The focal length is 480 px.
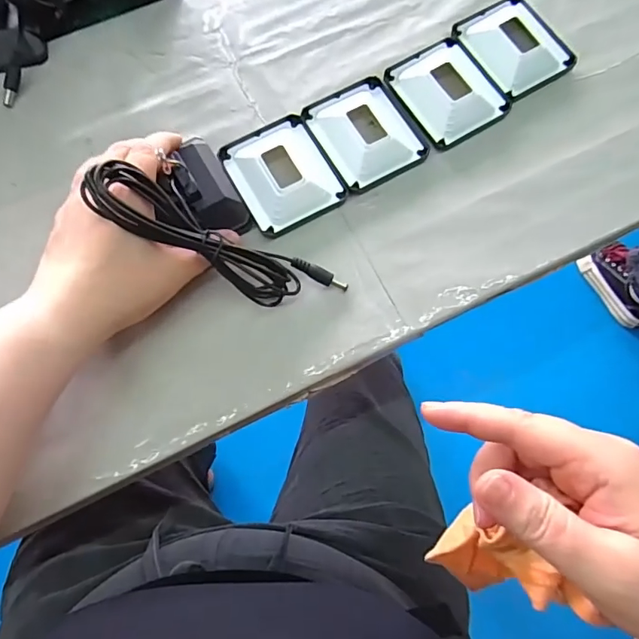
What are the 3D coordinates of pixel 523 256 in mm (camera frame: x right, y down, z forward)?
(140, -43, 327)

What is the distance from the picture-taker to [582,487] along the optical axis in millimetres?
189

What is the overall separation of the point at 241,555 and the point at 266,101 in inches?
13.34

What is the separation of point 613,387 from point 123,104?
1095mm

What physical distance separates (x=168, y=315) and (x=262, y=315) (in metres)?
0.061

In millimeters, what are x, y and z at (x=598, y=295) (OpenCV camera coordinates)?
(646, -56, 1100)

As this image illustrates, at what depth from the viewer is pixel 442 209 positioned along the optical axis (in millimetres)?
341

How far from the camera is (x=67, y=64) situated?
0.383 metres

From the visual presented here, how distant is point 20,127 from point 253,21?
19.8cm

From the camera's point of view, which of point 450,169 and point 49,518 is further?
point 450,169

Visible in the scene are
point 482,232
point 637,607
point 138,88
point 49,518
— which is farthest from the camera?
point 138,88

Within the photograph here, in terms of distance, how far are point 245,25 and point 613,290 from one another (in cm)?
100.7

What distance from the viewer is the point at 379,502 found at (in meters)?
0.440

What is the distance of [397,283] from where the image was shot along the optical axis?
324 mm

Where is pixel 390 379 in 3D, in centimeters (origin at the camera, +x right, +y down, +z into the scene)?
(8.4, 7.1, 56.6)

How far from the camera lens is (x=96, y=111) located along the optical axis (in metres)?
0.368

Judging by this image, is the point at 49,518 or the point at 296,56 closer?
the point at 49,518

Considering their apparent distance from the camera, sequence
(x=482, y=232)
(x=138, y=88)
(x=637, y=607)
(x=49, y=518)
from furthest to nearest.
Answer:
(x=138, y=88), (x=482, y=232), (x=49, y=518), (x=637, y=607)

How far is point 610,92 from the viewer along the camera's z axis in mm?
368

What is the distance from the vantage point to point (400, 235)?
33.6cm

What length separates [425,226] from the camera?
337 mm

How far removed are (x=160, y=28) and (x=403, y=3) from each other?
199 millimetres

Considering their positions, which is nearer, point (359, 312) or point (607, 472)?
point (607, 472)
